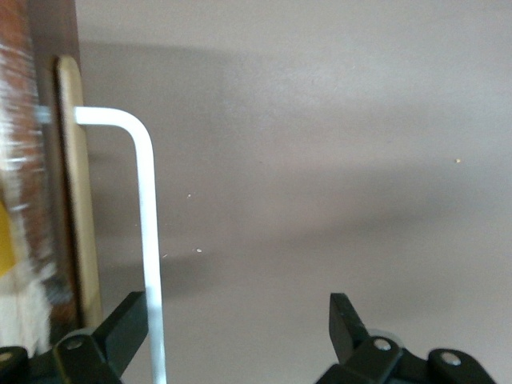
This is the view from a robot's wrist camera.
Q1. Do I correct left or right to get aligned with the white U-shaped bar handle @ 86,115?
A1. left

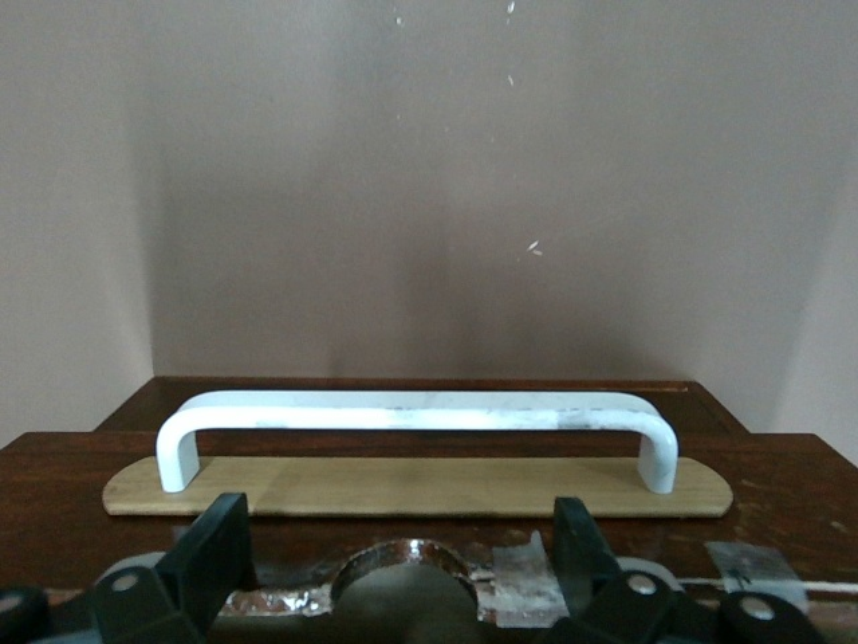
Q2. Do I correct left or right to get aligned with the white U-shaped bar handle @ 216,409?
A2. left

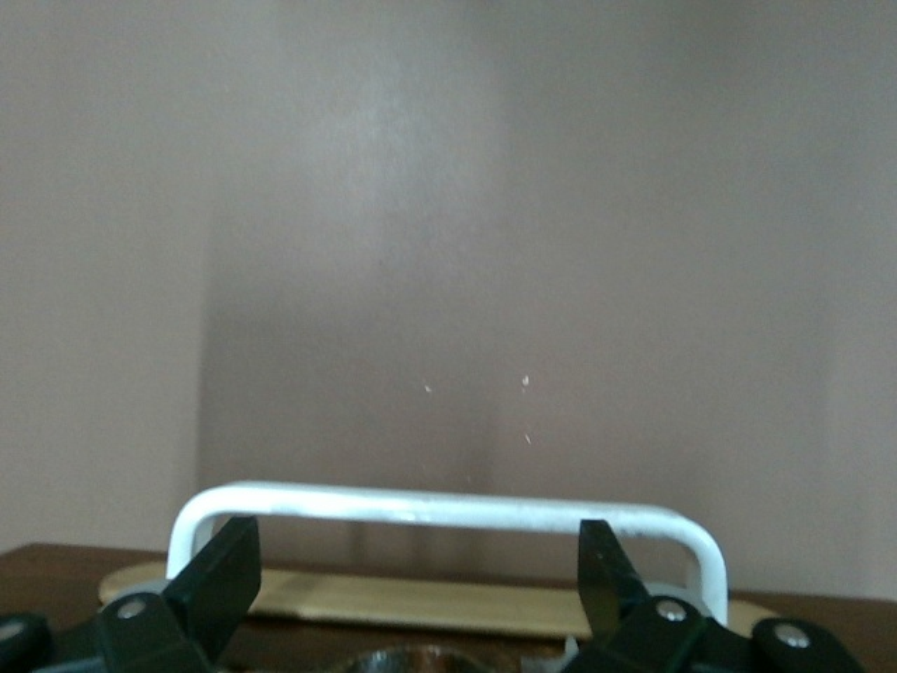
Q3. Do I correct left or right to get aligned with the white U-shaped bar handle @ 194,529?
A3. left

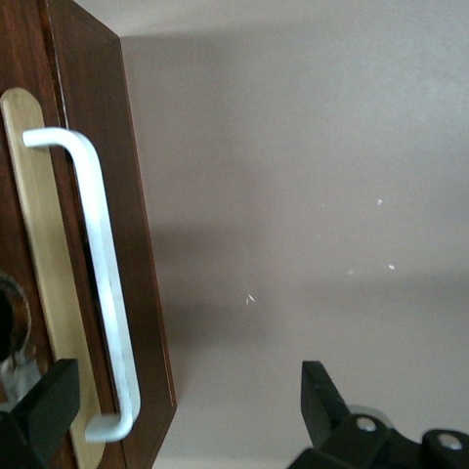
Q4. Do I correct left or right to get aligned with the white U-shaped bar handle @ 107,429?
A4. left

